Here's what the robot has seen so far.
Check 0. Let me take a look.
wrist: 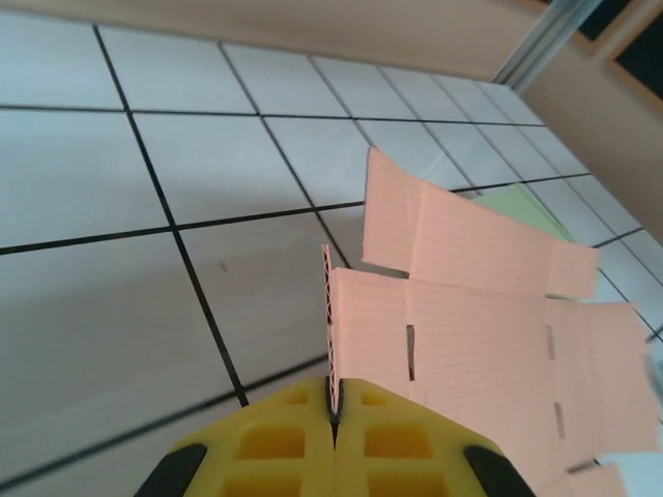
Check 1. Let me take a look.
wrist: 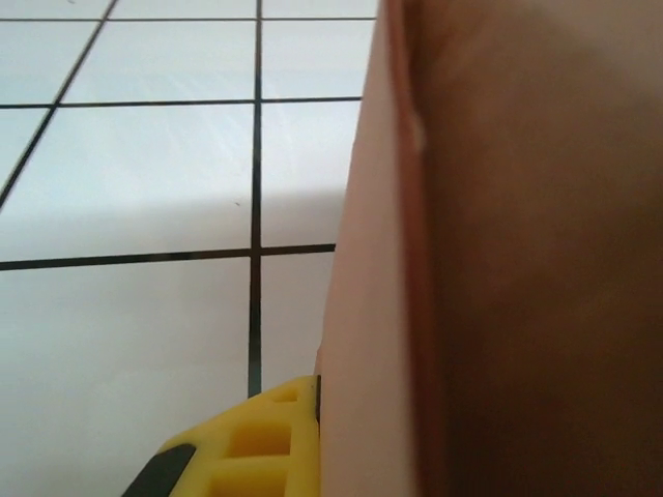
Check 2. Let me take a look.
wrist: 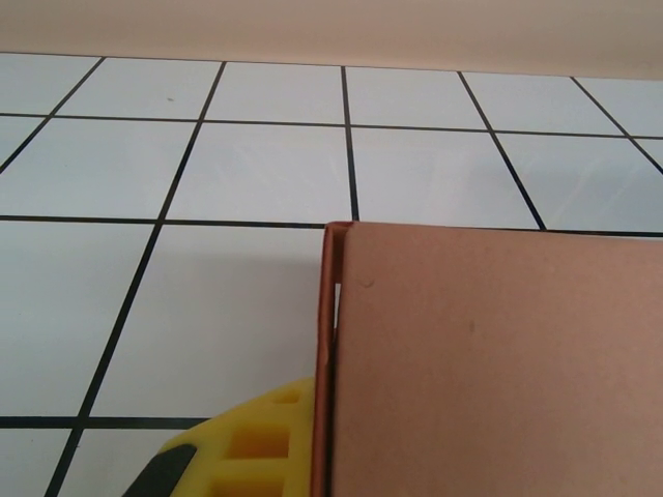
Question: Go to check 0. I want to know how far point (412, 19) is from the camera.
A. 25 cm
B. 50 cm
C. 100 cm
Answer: B

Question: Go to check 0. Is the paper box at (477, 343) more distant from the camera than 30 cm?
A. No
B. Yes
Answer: A

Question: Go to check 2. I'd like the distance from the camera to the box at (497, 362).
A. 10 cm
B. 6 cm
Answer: B

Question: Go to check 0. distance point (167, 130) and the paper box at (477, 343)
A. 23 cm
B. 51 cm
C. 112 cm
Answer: A

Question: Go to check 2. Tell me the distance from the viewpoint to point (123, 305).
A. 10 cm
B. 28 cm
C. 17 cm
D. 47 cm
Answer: C

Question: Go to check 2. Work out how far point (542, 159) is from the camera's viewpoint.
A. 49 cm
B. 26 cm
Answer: B

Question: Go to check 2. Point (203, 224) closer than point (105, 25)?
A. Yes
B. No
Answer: A

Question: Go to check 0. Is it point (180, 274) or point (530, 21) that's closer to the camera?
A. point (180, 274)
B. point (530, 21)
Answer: A

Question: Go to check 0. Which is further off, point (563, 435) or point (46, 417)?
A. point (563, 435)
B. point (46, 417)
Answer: A

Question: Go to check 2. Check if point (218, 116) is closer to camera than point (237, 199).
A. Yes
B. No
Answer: B

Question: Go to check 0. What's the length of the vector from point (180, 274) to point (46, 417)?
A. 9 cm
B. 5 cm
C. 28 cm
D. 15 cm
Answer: A

